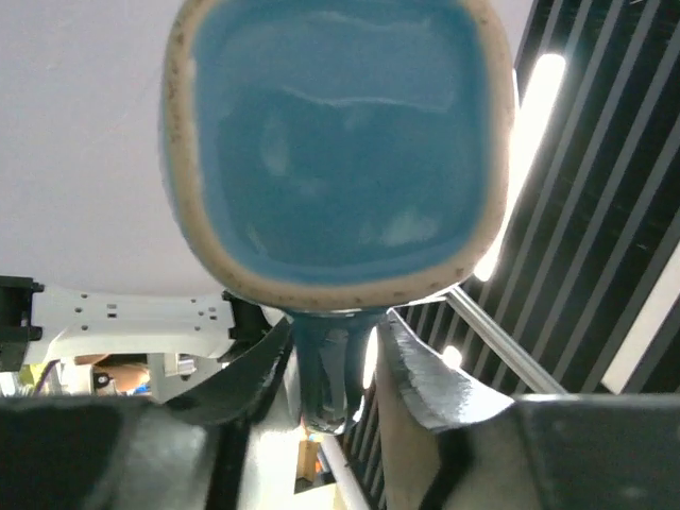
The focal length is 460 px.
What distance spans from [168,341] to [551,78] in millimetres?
2340

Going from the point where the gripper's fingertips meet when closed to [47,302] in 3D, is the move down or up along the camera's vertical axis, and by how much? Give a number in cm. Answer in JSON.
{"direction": "down", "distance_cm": 2.5}

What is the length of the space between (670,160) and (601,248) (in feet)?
1.613

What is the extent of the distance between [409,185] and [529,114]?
2571 mm

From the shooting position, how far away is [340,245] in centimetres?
7.4

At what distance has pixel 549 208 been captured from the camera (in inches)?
91.50

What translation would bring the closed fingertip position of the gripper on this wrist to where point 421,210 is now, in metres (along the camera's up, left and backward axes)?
(0.025, -0.013, 0.076)

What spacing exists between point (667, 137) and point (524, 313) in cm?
110.8

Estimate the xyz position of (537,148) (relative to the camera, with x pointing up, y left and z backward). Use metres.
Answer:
(0.551, -1.019, -2.338)

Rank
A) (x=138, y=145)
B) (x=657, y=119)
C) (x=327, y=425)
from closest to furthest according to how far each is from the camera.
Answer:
(x=327, y=425) → (x=138, y=145) → (x=657, y=119)

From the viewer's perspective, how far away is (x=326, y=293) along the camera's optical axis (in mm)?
74

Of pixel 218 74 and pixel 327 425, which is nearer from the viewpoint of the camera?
pixel 218 74

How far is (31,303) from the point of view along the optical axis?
418 millimetres

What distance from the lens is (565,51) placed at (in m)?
2.153

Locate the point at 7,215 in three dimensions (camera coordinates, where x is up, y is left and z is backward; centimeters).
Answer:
(5.7, 47.5, -65.5)

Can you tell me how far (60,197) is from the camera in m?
0.669

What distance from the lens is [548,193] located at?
90.48 inches

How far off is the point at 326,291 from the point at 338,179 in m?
0.018

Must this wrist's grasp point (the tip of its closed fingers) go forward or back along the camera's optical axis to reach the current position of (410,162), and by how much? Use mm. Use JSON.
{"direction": "back", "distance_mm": 77}

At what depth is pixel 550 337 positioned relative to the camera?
2.371m

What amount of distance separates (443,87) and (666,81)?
2.230m

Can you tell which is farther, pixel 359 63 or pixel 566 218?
pixel 566 218

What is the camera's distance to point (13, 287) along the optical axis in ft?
1.349

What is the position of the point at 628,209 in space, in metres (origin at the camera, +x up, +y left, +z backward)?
(0.204, -1.307, -2.036)

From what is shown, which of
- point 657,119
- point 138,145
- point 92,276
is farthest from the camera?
point 657,119

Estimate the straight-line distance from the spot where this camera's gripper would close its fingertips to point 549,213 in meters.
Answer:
2.451
